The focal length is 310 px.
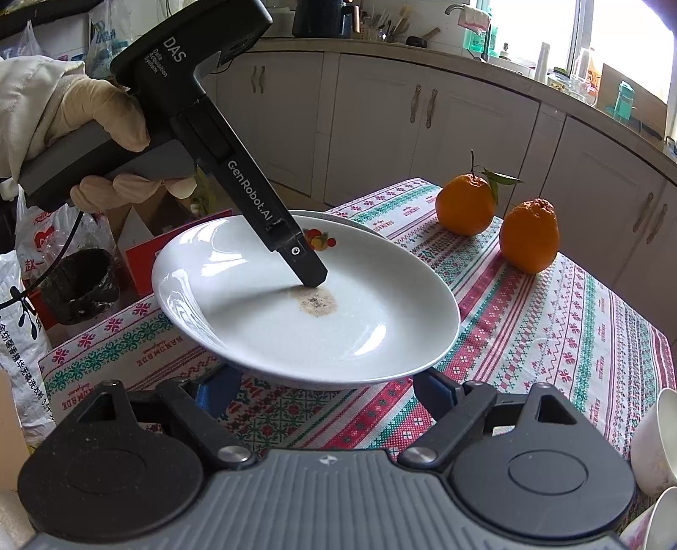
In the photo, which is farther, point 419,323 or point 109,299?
point 109,299

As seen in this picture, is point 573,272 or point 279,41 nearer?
point 573,272

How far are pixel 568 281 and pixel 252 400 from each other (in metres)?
0.419

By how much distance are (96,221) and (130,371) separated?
3.285 feet

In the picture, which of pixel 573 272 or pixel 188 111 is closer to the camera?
pixel 188 111

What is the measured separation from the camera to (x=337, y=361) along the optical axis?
14.5 cm

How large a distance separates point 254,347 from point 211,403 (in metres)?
0.045

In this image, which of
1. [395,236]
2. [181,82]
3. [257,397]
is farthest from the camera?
[395,236]

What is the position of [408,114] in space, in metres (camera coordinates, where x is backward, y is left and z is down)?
(-0.934, -0.273, -0.604)

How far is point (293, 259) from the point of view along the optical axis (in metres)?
0.169

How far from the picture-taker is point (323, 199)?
4.543 feet

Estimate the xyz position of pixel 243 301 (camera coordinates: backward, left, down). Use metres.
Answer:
(-0.166, 0.046, 0.006)

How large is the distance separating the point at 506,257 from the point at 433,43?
53.13 inches

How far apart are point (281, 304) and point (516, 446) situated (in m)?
0.138

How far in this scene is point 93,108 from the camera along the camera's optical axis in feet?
0.391

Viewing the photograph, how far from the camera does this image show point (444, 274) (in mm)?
316

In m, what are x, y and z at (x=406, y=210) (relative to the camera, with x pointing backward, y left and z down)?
(-0.413, -0.107, -0.110)

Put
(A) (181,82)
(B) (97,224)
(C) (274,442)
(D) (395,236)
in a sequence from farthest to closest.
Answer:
1. (B) (97,224)
2. (D) (395,236)
3. (C) (274,442)
4. (A) (181,82)

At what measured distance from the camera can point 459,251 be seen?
1.169 feet

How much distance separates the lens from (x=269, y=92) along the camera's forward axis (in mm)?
1244

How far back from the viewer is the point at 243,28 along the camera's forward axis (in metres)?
0.106

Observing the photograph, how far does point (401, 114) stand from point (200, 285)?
104.8cm

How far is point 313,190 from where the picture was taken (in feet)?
4.573
